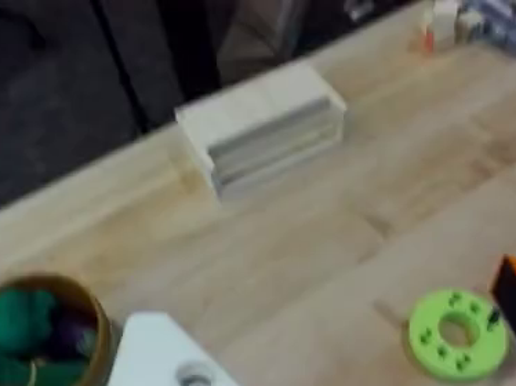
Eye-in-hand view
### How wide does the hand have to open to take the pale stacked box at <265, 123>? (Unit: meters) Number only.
0.119

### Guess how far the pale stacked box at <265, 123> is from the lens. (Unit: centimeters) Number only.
59.5

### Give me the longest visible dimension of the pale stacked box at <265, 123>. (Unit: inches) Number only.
7.4

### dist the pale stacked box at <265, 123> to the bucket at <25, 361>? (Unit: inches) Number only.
14.2

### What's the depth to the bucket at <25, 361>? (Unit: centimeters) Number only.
43.6

